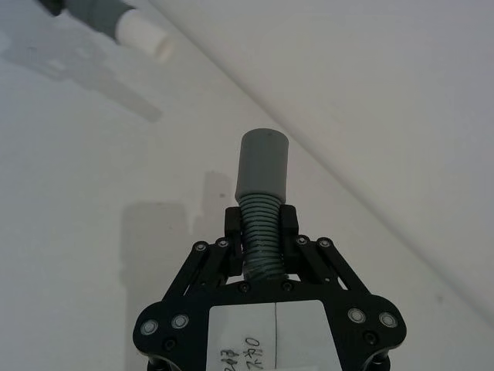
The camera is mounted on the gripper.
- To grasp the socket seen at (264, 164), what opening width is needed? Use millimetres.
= 29
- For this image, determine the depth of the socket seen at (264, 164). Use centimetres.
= 17.5
